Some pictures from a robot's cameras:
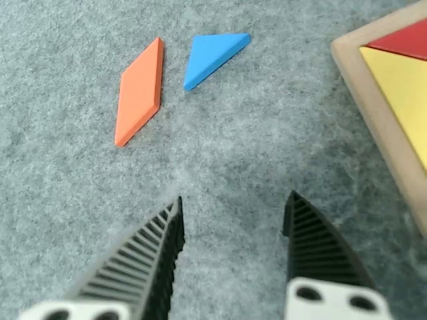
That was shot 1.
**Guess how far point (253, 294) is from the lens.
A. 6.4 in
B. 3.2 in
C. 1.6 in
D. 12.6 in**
A. 6.4 in

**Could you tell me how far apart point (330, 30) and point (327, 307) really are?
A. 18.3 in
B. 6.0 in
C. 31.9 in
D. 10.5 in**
B. 6.0 in

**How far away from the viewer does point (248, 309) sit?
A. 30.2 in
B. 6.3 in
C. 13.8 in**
B. 6.3 in

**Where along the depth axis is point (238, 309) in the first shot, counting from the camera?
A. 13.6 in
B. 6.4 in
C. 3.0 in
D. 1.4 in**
B. 6.4 in

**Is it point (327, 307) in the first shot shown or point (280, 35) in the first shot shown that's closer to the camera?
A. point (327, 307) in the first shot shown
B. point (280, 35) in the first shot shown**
A. point (327, 307) in the first shot shown

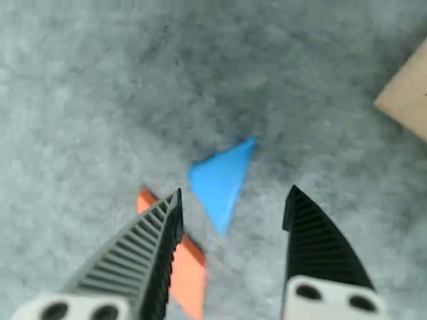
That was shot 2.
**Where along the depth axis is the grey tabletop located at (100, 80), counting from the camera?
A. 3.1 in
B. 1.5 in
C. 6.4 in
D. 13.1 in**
C. 6.4 in

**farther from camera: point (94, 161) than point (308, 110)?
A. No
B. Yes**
B. Yes

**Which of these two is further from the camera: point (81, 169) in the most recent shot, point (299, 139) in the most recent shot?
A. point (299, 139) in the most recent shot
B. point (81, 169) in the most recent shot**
B. point (81, 169) in the most recent shot

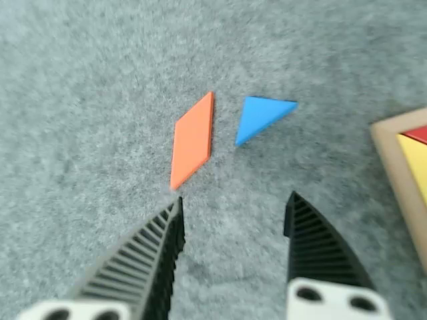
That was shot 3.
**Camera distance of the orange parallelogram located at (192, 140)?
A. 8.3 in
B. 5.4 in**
A. 8.3 in

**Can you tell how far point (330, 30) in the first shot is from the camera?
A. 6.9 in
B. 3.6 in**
A. 6.9 in

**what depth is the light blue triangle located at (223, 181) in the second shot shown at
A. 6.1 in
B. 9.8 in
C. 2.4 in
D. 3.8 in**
A. 6.1 in

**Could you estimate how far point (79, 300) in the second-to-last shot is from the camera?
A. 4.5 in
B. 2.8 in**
B. 2.8 in

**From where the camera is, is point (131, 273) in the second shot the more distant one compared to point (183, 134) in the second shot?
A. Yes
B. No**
B. No

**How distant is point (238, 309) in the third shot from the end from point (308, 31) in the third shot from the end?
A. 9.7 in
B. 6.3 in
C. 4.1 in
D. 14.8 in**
B. 6.3 in

